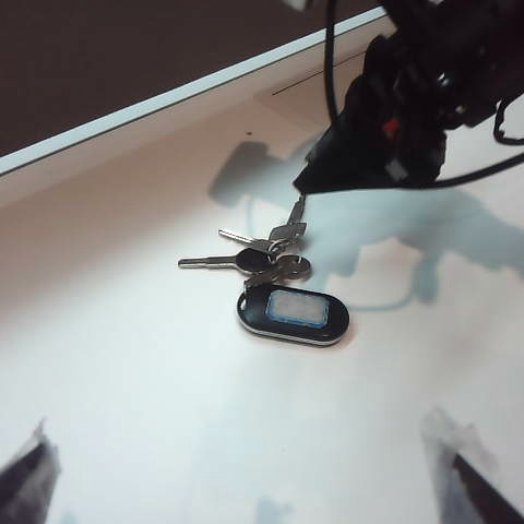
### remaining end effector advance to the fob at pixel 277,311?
around 183 millimeters

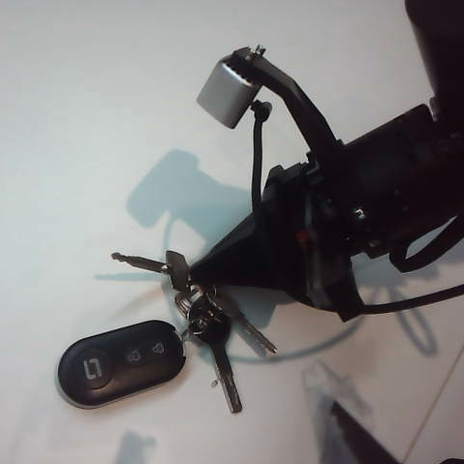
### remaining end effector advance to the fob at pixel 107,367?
around 101 millimeters

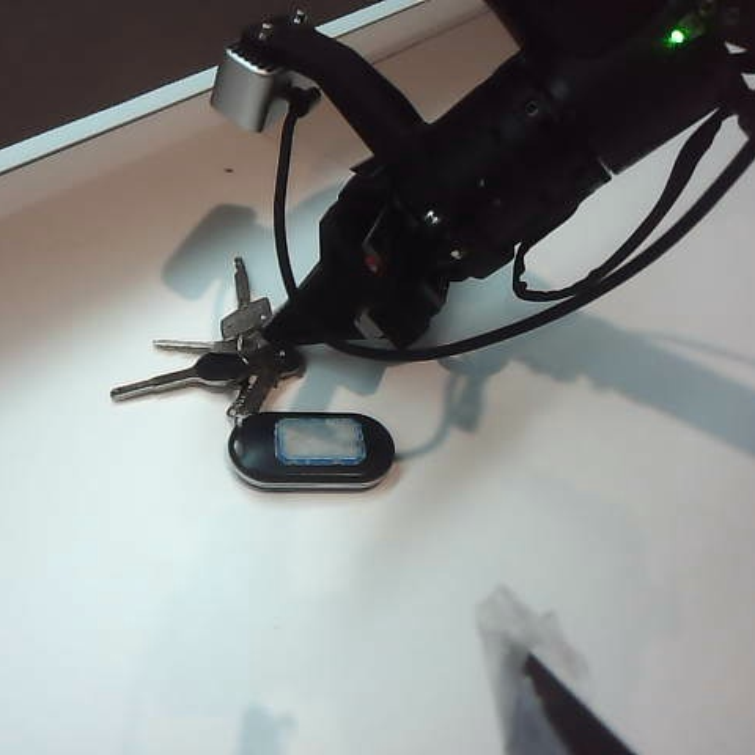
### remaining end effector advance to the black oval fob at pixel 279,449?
around 179 millimeters

